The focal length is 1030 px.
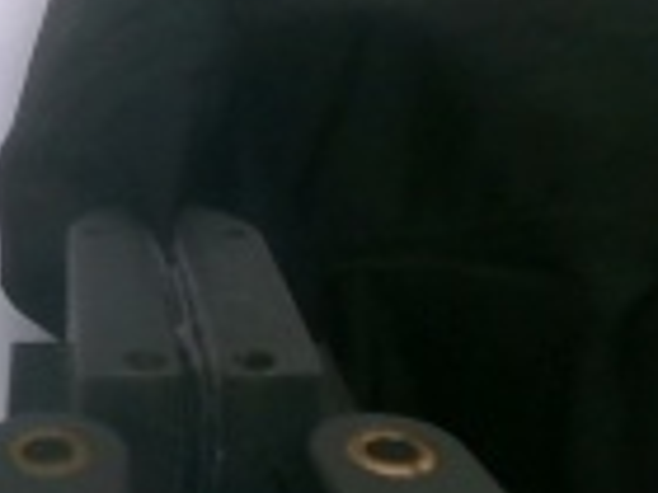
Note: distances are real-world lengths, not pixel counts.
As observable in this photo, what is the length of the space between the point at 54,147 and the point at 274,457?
64mm

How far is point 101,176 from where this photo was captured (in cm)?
12.4

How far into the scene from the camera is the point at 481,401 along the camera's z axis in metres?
0.156

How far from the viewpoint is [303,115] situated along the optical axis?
17.4 centimetres

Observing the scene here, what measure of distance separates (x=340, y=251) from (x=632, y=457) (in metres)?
0.049

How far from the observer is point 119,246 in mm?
98

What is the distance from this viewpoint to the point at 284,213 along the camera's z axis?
0.166 metres

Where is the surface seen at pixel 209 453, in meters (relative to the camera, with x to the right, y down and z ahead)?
(-0.010, 0.016, 0.081)

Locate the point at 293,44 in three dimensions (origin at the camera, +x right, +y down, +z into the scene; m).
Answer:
(-0.007, -0.034, 0.177)

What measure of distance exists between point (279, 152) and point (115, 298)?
0.085m

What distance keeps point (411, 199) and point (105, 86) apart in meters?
0.060

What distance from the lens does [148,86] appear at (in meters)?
0.132

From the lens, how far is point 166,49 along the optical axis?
5.40 inches

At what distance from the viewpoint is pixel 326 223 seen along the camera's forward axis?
16.8cm

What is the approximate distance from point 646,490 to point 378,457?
8.7cm

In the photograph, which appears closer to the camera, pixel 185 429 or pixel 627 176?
pixel 185 429

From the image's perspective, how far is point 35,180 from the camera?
13.0 centimetres

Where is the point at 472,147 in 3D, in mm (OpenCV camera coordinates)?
(22, -16, 178)
